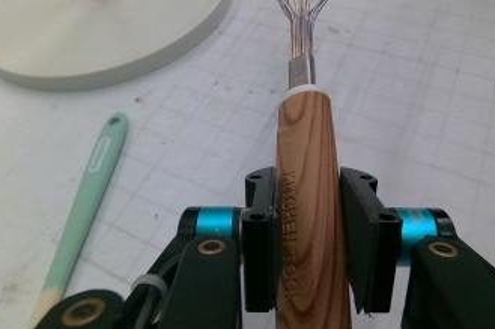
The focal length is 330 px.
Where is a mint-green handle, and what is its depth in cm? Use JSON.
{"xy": [107, 149], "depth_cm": 18.7}
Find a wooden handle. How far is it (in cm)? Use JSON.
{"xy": [313, 301], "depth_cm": 7.4}
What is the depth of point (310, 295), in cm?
7.5
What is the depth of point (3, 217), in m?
0.177
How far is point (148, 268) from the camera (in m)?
0.158
